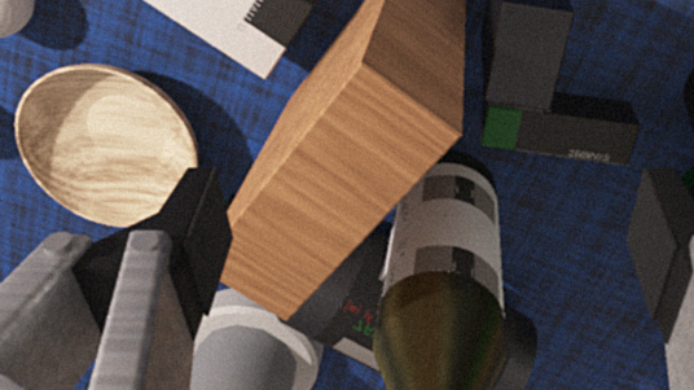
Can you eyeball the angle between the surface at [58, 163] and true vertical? 47 degrees
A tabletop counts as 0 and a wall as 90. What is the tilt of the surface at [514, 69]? 0 degrees
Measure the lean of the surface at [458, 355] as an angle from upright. 23 degrees
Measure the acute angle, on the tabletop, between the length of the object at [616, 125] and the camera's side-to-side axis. 4 degrees
